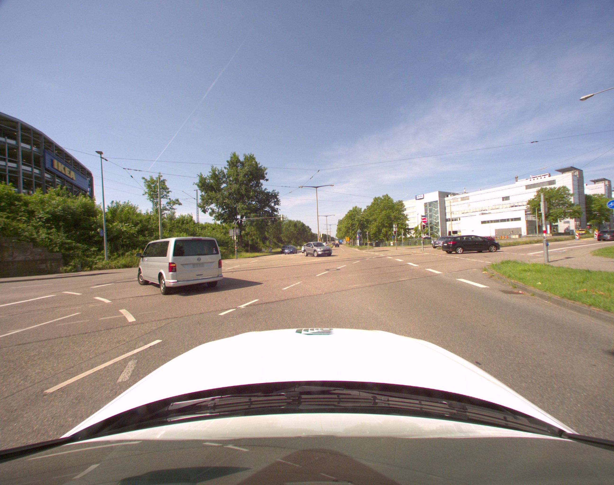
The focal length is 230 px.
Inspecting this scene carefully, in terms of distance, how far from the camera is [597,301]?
438cm

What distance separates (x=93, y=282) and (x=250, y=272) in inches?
316

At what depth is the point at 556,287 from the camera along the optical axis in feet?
18.7

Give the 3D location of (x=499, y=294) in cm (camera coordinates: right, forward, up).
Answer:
(500, 610, -139)

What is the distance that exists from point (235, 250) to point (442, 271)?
107ft

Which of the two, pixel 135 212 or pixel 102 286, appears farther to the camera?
pixel 135 212

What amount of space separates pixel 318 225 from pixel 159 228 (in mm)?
21906

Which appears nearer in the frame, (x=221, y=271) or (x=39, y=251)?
(x=221, y=271)

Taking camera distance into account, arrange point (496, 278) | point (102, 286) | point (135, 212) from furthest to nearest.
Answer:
point (135, 212)
point (102, 286)
point (496, 278)

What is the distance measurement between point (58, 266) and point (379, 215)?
65.2 meters

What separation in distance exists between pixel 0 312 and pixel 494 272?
1622 centimetres

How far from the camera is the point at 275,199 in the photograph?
51.3m

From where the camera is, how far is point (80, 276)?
1665cm

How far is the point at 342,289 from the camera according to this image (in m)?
7.63

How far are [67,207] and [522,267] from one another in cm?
3249

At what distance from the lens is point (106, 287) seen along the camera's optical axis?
33.8ft

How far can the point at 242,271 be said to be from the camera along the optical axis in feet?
46.9

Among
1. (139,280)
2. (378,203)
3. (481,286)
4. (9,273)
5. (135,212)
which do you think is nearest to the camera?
(481,286)

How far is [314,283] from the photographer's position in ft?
28.8

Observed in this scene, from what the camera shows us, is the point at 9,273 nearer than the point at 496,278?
No

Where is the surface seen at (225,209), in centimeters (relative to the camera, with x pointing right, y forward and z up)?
(-1828, 4884, 655)

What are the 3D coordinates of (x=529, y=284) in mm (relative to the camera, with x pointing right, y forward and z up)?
(6021, 6350, -1183)

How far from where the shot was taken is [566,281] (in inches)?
243
